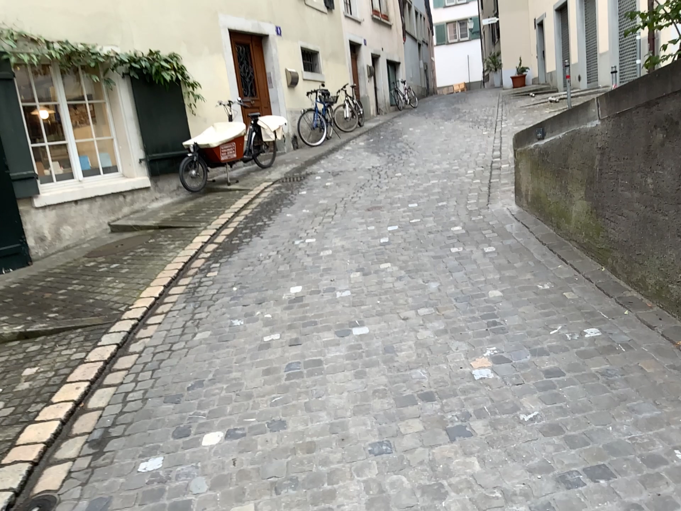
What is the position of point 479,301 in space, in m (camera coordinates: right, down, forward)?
(0.88, 0.27, 3.46)

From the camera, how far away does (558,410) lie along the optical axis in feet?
7.73

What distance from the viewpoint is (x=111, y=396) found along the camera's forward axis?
3.09 meters

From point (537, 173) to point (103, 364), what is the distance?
345 cm

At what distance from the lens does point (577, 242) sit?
385 centimetres

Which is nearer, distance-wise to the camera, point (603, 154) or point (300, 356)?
point (300, 356)

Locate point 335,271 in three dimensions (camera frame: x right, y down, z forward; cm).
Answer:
(0, 12, 436)

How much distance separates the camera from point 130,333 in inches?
152

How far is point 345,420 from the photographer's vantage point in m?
2.54

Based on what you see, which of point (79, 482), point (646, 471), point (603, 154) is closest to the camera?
point (646, 471)

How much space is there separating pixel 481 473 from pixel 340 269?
247cm

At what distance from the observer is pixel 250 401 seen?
2.82 m

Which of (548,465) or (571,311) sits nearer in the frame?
(548,465)

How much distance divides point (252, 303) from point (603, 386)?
7.78 feet

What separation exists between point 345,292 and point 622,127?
6.49ft

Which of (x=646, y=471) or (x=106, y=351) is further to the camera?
(x=106, y=351)

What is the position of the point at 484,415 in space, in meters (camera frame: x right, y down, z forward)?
(0.63, 0.67, 2.40)

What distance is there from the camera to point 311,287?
13.6 ft

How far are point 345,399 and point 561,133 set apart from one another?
250 cm

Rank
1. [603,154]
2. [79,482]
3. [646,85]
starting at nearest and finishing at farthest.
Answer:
[79,482], [646,85], [603,154]

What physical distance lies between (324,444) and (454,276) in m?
1.83

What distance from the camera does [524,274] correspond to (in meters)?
3.72

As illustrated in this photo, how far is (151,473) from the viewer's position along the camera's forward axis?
2.39 m
